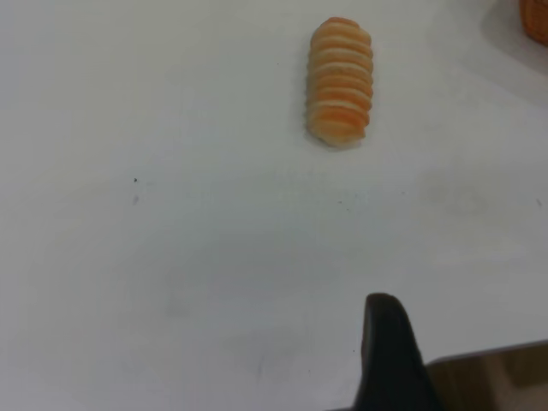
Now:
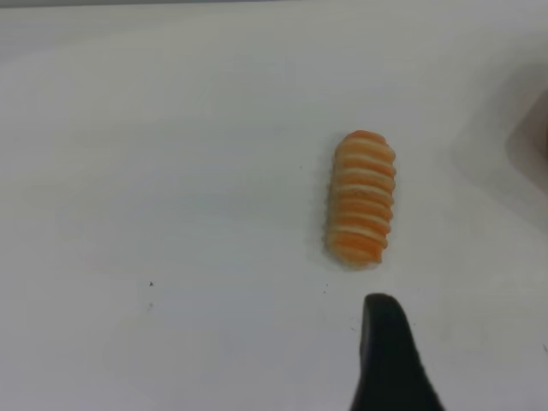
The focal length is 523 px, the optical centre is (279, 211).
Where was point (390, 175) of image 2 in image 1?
[368, 55]
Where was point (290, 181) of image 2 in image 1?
[268, 76]
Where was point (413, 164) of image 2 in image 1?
[391, 51]
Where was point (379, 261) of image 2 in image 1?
[362, 135]
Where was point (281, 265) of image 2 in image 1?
[265, 151]
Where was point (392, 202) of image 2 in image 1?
[372, 81]
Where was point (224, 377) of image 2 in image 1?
[215, 255]
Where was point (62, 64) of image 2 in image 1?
out of view
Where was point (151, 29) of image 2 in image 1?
out of view
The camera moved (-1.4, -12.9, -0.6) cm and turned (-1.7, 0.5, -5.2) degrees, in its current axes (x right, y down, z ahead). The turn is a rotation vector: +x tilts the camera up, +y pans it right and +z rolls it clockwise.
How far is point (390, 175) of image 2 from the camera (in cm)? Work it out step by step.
Match in image 1: (368, 55)
Lens distortion: small
Without the rotation = (368, 55) rotated by (1.7, -0.5, 5.2) degrees = (379, 47)
Shift in y = 47 − 175 = -128 px
Pixels from centre = 47 − 211 = -164 px
Depth = (focal length × move down − pixels from centre × move ahead) / shift = (523 × (-12.9) − (-164) × (-0.6)) / (-128) = (-6746.7 − 98.4) / (-128) = -6845.1 / (-128) = 53.5 cm
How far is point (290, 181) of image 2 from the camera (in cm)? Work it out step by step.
Match in image 1: (268, 76)
Lens distortion: small
Without the rotation = (268, 76) rotated by (1.7, -0.5, 5.2) degrees = (276, 59)
Shift in y = 59 − 181 = -122 px
Pixels from centre = 59 − 211 = -152 px
Depth = (focal length × move down − pixels from centre × move ahead) / shift = (523 × (-12.9) − (-152) × (-0.6)) / (-122) = (-6746.7 − 91.2) / (-122) = -6837.9 / (-122) = 56.0 cm
